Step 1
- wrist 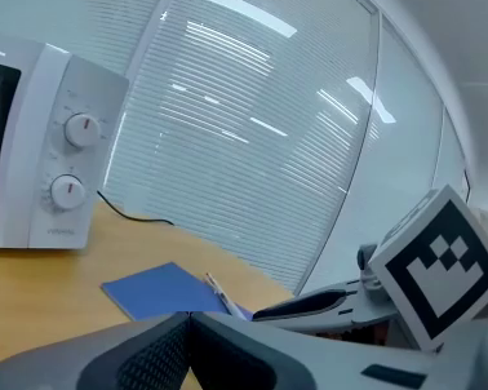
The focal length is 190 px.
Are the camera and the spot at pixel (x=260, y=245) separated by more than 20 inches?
Yes.

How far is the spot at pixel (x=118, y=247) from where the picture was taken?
Around 11.1 inches.

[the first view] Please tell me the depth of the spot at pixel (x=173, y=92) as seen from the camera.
Around 24.9 inches.

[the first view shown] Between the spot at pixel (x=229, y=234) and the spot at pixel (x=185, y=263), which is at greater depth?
The spot at pixel (x=229, y=234).

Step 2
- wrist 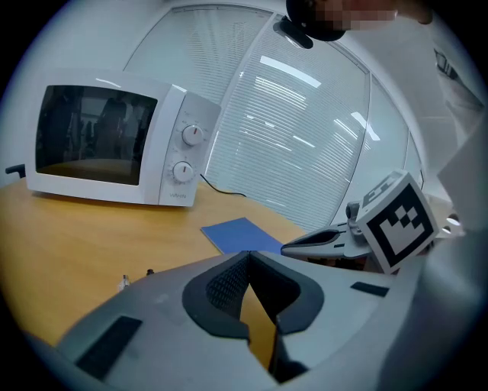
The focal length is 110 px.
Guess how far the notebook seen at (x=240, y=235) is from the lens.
Around 9.9 inches.

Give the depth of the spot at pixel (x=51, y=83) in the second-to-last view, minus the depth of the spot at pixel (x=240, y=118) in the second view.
-19.6 inches.

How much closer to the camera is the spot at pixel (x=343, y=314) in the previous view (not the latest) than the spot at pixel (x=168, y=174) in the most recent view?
3.2 inches.

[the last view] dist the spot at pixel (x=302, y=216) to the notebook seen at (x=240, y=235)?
Around 27.4 inches.

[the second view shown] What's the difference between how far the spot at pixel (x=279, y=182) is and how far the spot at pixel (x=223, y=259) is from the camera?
Around 25.2 inches.

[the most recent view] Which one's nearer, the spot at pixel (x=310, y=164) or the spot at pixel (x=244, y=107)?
The spot at pixel (x=244, y=107).

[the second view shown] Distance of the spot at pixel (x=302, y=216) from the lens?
Around 31.3 inches.

